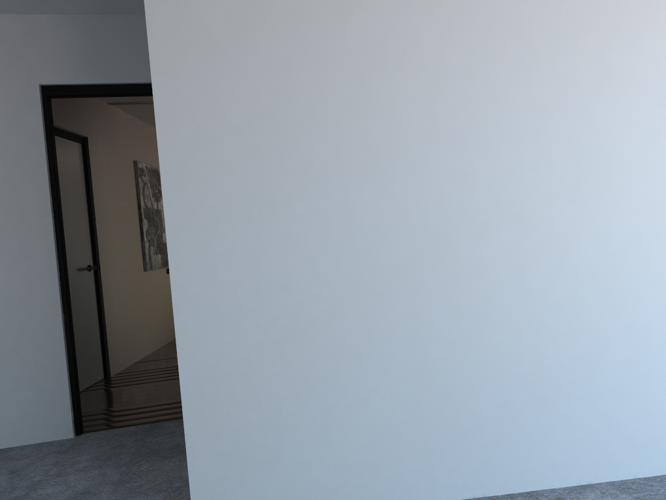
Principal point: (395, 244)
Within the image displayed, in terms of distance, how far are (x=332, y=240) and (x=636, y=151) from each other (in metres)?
1.25

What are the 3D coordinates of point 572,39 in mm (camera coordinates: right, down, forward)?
(693, -802, 2242)

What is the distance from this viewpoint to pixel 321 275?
85.7 inches

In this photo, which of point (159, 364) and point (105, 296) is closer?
point (105, 296)

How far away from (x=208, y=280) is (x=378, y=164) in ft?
2.54

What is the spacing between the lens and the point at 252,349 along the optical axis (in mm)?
2160

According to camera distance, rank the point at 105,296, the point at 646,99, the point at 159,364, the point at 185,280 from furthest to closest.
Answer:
1. the point at 159,364
2. the point at 105,296
3. the point at 646,99
4. the point at 185,280

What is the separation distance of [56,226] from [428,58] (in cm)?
253

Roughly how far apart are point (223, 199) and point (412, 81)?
846 mm

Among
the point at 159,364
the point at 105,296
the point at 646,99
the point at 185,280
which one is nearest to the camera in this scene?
the point at 185,280

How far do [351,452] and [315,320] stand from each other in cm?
53

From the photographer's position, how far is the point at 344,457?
2.20 m

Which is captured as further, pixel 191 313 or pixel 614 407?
pixel 614 407

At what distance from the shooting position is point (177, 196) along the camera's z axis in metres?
2.13

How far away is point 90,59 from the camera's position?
11.2 feet

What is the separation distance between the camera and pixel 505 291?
7.34 ft

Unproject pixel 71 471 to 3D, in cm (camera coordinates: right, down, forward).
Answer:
(-163, 114, 287)

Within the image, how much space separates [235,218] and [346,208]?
1.38 ft

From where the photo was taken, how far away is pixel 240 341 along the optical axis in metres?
2.16

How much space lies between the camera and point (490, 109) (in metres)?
2.22

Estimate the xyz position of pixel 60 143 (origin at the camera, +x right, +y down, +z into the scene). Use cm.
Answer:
(-267, -80, 456)

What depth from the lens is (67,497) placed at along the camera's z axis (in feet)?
8.40
